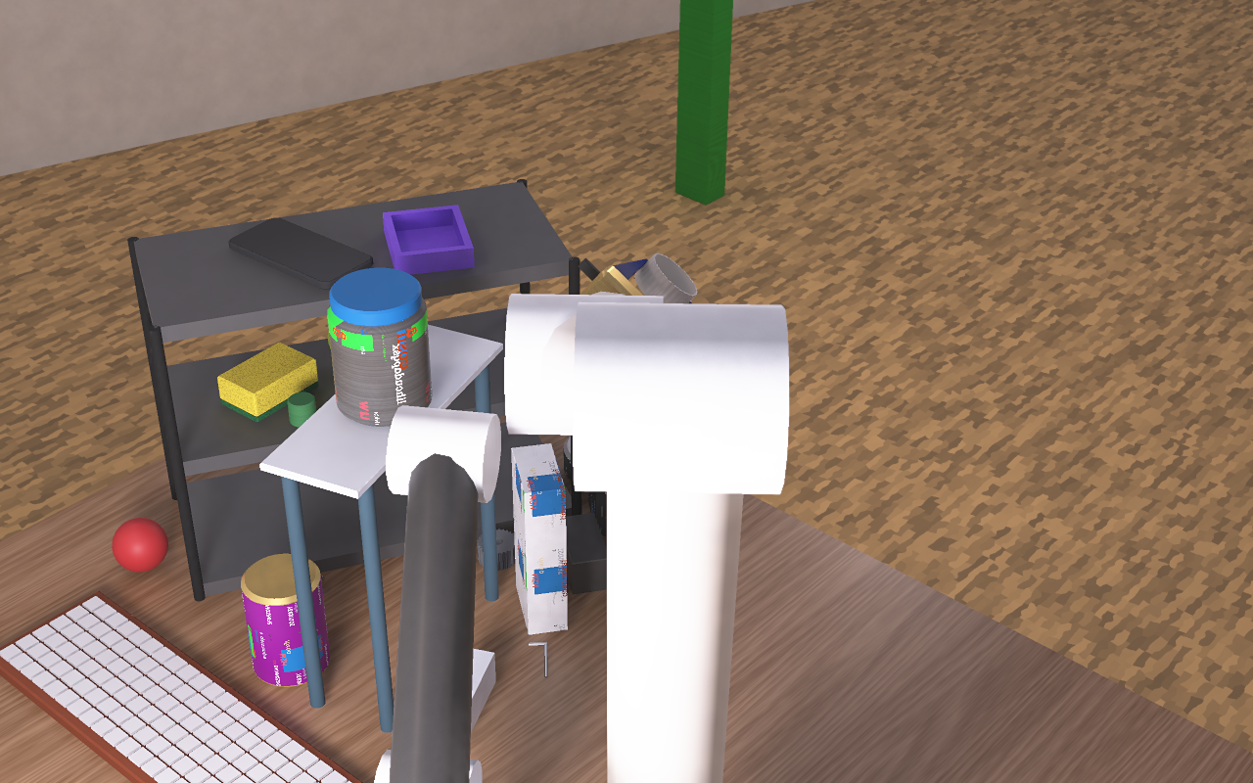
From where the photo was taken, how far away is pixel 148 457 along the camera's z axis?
10.332 feet

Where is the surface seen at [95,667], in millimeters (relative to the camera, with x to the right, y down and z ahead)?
(-506, 264, 1636)

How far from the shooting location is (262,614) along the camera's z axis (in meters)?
1.588

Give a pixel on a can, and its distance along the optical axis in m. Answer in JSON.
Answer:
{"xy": [280, 621], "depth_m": 1.590}

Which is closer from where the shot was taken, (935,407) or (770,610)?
(770,610)

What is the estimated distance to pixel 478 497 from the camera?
1.250 m

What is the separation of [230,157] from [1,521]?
57.20 inches

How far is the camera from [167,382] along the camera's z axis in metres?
1.600

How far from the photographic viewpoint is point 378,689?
5.129 ft

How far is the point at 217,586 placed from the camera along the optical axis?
1.749 metres

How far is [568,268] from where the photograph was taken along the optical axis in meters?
1.688

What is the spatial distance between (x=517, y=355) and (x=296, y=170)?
3.019 meters

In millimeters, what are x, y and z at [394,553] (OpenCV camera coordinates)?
(-243, 170, 1803)

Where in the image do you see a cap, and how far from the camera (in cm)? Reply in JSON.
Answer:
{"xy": [666, 280], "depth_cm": 152.6}

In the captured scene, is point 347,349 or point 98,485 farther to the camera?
point 98,485

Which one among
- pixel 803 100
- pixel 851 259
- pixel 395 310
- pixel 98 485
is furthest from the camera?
pixel 803 100

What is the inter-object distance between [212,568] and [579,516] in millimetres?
380

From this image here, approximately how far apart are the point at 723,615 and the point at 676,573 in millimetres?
63

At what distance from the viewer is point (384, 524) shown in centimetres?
182.5
